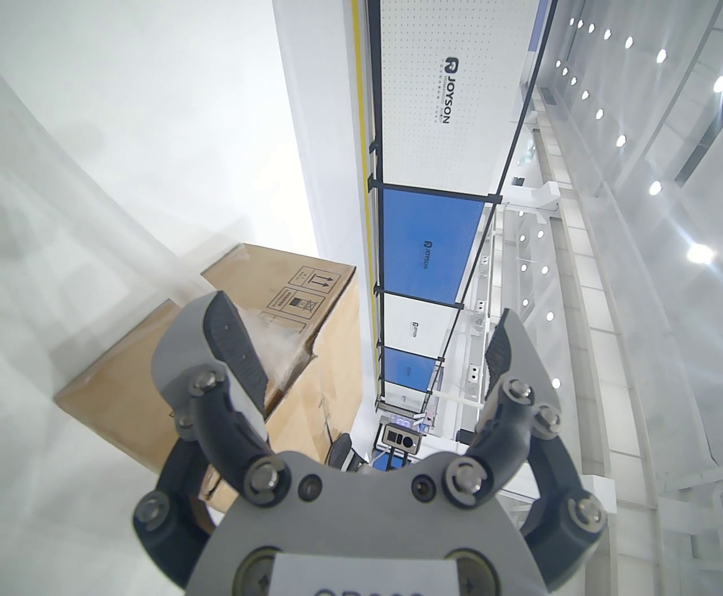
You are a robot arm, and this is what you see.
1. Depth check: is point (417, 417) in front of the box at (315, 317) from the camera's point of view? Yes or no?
no
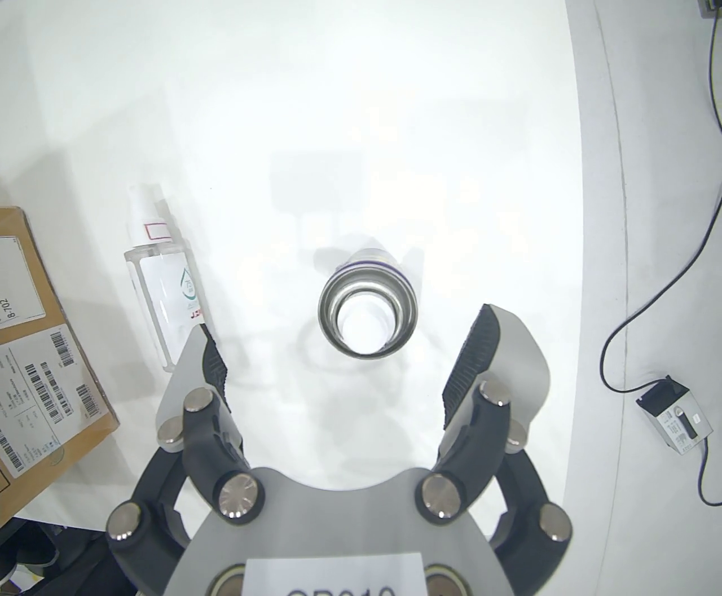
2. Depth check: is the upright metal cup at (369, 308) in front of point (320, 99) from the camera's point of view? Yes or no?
yes
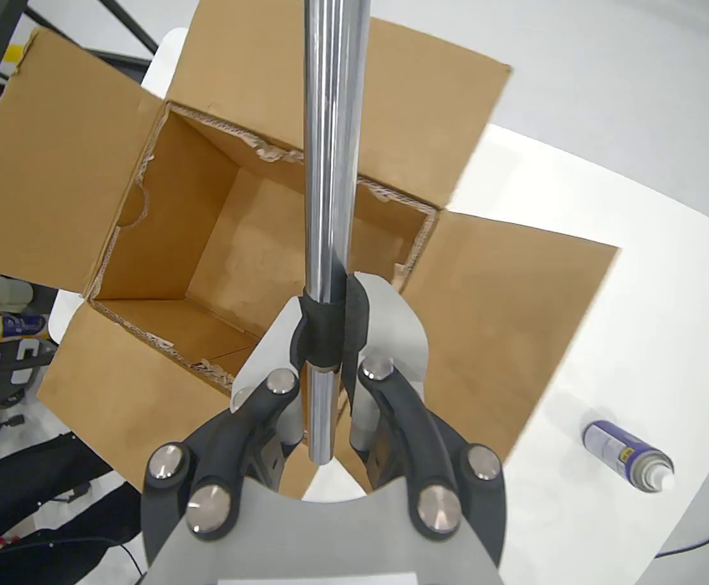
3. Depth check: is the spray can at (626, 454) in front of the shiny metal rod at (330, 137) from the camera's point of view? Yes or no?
no
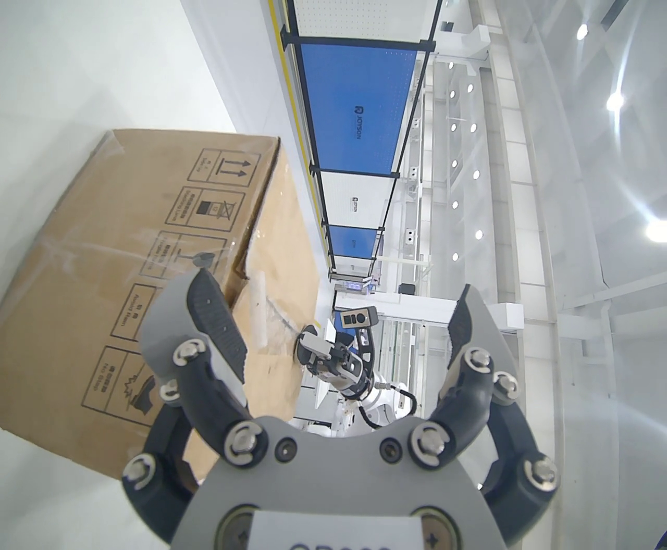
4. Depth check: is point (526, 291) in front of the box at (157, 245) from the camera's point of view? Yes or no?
no
